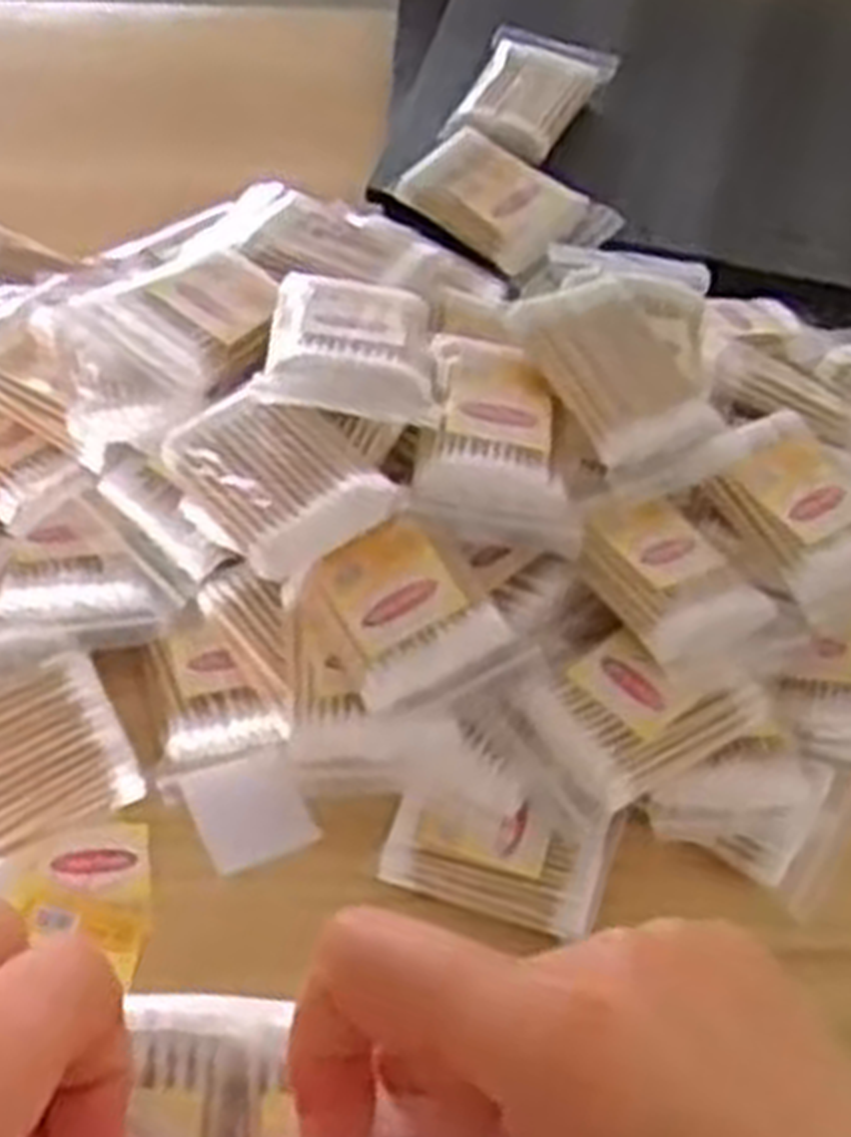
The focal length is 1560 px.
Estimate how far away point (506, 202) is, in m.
0.745
